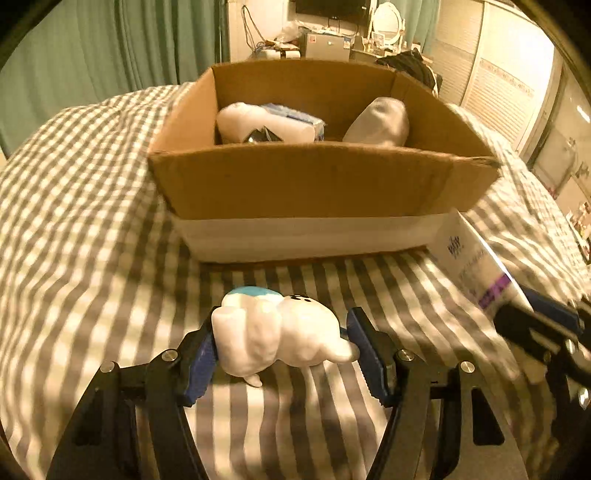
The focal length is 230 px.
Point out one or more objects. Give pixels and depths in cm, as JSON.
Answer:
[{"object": "cardboard box", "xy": [306, 181], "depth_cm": 9.4}, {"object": "white plush toy", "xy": [277, 332], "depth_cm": 9.2}]

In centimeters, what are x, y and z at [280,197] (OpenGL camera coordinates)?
(-0.3, 2.5, -10.1)

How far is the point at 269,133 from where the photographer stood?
14.9 cm

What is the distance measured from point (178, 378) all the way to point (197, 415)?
54mm

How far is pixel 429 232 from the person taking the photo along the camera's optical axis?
0.14 metres

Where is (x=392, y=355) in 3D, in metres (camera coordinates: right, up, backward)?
(0.041, -0.040, -0.075)

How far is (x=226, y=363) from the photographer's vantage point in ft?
0.31

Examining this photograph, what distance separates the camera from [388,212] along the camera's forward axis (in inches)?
4.58

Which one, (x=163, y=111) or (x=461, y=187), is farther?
(x=163, y=111)

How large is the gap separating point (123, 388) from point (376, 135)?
0.25m

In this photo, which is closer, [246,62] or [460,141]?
[460,141]

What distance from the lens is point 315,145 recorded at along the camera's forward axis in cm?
7.9

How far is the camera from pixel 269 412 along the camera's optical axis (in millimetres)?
110

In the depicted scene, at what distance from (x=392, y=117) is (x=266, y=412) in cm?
25.5

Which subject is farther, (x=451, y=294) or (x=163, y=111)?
(x=163, y=111)

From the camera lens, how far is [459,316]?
123mm

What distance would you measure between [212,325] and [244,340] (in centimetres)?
1.7

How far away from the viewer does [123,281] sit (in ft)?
0.37
